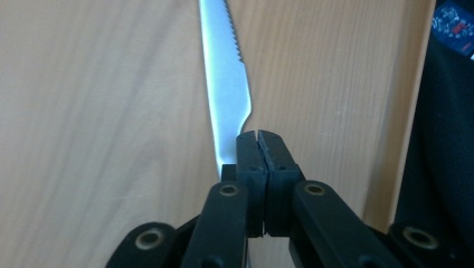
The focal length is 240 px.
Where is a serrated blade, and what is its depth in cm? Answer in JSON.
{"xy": [226, 74], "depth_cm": 13.4}
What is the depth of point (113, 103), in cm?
13.1
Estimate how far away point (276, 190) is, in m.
0.07
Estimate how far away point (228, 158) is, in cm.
12.9
